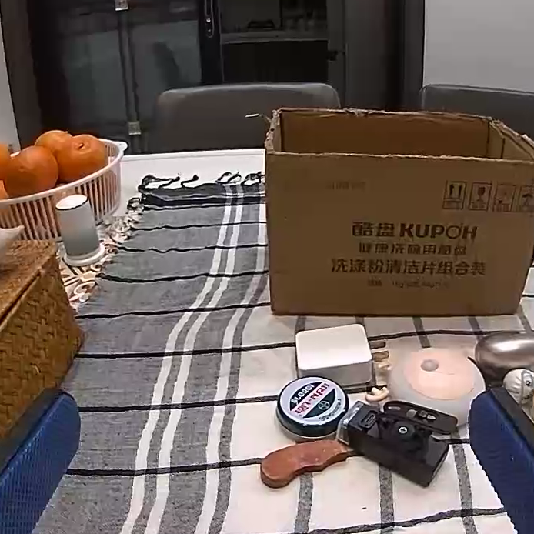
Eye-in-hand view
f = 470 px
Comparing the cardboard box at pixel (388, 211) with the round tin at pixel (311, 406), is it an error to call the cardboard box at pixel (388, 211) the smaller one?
yes

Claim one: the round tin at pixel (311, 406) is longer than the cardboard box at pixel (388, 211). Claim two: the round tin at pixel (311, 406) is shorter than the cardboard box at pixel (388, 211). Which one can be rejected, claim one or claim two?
claim one

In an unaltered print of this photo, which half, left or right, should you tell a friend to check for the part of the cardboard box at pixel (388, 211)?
right

